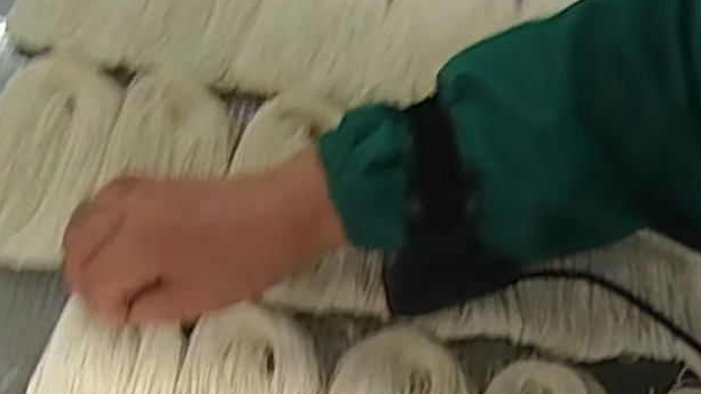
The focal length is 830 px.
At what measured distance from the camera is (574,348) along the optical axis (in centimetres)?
47.1

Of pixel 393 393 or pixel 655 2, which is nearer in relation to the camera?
pixel 655 2

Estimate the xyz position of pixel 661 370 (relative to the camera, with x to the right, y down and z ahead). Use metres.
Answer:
(0.174, 0.098, 0.474)

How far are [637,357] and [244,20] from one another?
32.8 centimetres

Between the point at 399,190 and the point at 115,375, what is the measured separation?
184mm

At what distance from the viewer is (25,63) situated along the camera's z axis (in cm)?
54.6

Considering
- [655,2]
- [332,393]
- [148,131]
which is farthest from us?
[148,131]

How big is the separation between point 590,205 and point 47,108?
335mm

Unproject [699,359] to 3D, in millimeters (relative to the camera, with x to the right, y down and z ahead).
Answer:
(193, 91, 469)

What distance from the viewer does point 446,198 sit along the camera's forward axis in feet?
1.401

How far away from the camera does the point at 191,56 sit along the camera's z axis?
55.2 centimetres

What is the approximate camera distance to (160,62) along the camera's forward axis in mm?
546

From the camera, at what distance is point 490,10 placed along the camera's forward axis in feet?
1.945

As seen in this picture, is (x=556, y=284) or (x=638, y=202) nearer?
(x=638, y=202)

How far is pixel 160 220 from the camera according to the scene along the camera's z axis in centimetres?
41.4

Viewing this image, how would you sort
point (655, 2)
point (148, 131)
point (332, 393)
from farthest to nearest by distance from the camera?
point (148, 131) → point (332, 393) → point (655, 2)

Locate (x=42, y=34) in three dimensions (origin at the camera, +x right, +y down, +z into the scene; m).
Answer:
(-0.211, -0.111, 0.570)

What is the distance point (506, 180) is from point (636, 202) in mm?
67

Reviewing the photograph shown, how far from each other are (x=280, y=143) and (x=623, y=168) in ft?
0.707

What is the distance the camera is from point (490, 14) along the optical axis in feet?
1.942

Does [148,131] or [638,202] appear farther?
[148,131]

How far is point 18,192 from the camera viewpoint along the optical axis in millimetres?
489

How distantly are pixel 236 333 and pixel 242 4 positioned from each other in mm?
237
